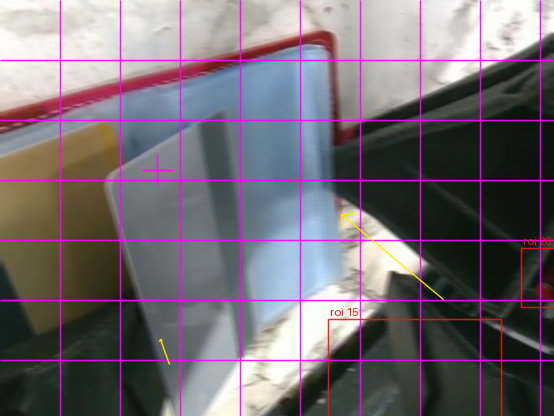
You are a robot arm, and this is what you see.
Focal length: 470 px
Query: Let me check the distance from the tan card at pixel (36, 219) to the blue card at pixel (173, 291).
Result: 4 centimetres or so.
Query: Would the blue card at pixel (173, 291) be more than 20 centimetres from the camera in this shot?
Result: No
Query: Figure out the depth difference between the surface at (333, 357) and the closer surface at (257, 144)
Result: My estimate is 11 centimetres.
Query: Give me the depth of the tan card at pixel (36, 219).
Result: The tan card at pixel (36, 219) sits about 11 centimetres away.
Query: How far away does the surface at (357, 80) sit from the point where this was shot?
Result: Approximately 19 centimetres.
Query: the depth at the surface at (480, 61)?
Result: 26 centimetres.
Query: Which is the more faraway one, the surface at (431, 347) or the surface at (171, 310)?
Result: It's the surface at (171, 310).
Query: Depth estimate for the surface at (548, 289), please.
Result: Estimated at 13 centimetres.
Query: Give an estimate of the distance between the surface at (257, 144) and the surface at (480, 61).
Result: Approximately 17 centimetres.
